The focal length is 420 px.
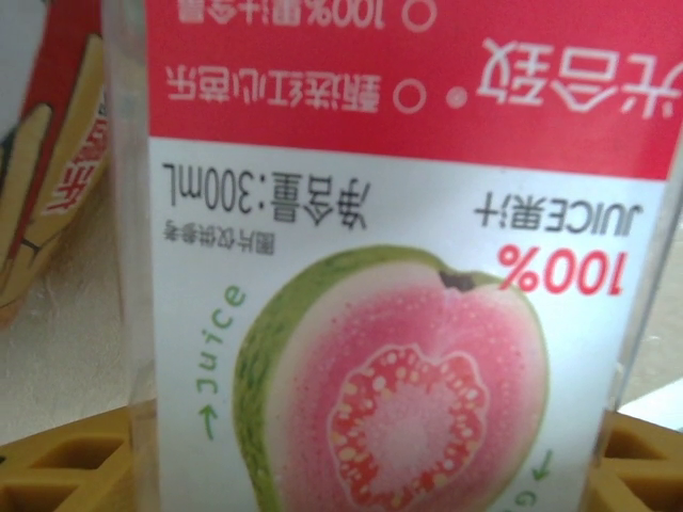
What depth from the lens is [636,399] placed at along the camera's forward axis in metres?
0.125

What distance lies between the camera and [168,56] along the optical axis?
45 mm

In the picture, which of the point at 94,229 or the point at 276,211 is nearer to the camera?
the point at 276,211

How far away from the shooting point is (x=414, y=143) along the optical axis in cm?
4.4

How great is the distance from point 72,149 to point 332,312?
6.9cm

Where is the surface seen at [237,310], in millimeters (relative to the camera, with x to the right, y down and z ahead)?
(-12, 7, 49)

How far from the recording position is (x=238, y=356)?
50mm

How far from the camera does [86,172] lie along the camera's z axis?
9.2 cm

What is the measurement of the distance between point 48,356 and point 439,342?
12.3 centimetres

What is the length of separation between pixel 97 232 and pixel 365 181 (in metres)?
0.098

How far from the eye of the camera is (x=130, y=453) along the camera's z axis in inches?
2.50

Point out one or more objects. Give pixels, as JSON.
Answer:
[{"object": "clear juice bottle", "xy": [395, 266]}]

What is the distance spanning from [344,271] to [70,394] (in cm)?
11.8

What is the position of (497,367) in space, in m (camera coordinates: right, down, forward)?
(0.019, 0.013, 0.048)

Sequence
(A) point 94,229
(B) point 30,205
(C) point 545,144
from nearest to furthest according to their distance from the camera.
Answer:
(C) point 545,144, (B) point 30,205, (A) point 94,229

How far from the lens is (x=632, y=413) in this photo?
0.126m

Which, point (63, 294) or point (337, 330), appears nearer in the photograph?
point (337, 330)

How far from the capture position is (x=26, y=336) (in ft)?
0.393
